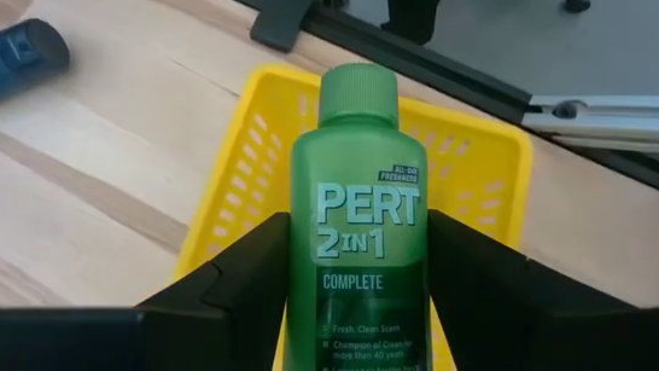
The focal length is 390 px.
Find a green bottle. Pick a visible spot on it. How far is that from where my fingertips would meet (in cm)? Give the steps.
Where the fingertips would meet: pixel (360, 226), depth ≈ 11.0 cm
Green bottle: pixel (357, 314), depth ≈ 8.3 cm
Ahead = object depth - fingertip depth = 8.3 - 11.0 = -2.7 cm
Right of the fingertips ≈ -0.3 cm
Down from the fingertips ≈ 1.4 cm
Distance = sqrt(ahead^2 + right^2 + down^2) = sqrt((-2.7)^2 + (-0.3)^2 + 1.4^2) = 3.1 cm
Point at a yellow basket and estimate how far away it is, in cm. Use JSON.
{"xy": [480, 151], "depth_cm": 16.7}
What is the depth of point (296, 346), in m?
0.087
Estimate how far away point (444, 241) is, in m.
0.088
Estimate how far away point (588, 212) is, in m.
0.201
